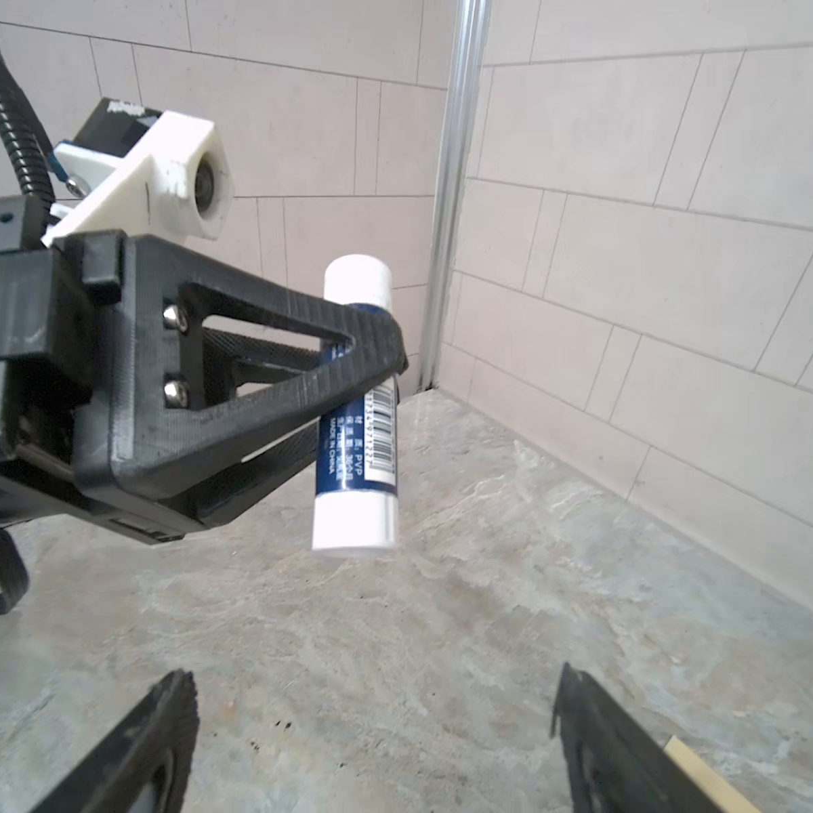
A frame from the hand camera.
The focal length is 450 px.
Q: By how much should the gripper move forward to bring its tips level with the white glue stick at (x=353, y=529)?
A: 1.6 inches
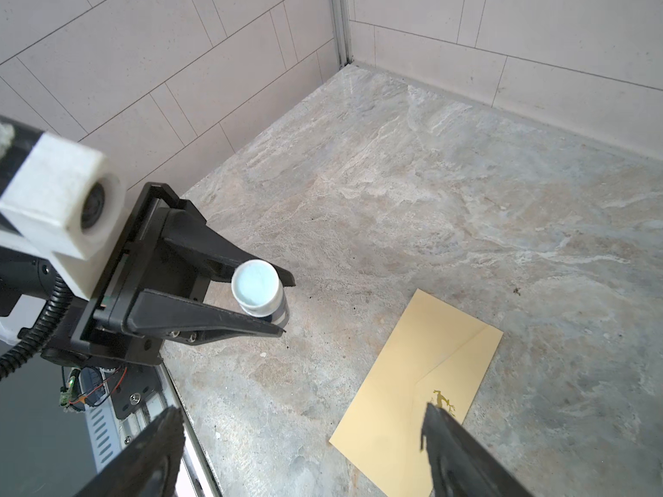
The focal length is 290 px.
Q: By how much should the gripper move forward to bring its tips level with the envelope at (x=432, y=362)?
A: 8.0 inches
